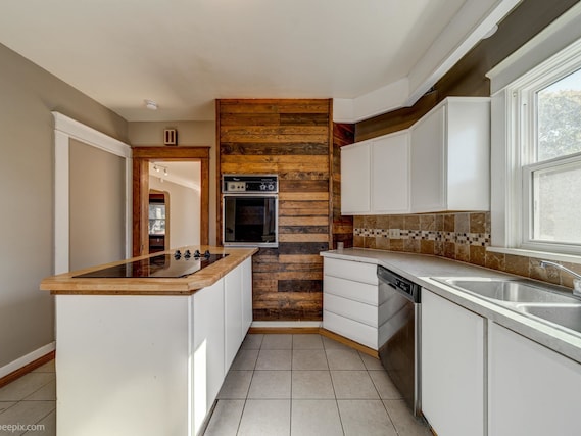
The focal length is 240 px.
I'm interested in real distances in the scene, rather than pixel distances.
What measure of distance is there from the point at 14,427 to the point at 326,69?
3.37 m

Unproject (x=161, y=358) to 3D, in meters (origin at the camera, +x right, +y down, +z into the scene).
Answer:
(-0.62, 0.67, 1.14)

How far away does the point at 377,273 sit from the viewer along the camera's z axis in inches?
82.6

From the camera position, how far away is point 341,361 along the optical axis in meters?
2.13

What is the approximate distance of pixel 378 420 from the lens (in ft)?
4.98

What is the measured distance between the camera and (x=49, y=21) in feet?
5.37

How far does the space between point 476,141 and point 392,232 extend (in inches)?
46.9

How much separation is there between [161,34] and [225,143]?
43.3 inches

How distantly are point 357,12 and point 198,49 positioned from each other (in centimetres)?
123

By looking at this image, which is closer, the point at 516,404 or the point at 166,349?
the point at 516,404

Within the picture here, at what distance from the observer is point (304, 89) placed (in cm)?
254

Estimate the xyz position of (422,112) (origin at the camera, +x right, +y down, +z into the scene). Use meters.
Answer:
(1.31, -1.05, 2.43)

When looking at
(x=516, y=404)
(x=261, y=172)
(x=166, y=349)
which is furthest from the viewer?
(x=261, y=172)

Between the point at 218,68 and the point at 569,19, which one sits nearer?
the point at 569,19

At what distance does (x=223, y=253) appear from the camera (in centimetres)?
215

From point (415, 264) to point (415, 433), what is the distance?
1.03m

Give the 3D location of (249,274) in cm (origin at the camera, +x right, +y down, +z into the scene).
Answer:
(-44, 60, 256)

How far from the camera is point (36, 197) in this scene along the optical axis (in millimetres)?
2064

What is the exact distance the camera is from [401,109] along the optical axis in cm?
262

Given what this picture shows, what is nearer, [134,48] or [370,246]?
[134,48]

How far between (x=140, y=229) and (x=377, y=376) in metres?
3.33

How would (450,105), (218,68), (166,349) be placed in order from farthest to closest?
(218,68), (450,105), (166,349)

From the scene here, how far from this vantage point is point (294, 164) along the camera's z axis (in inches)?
108
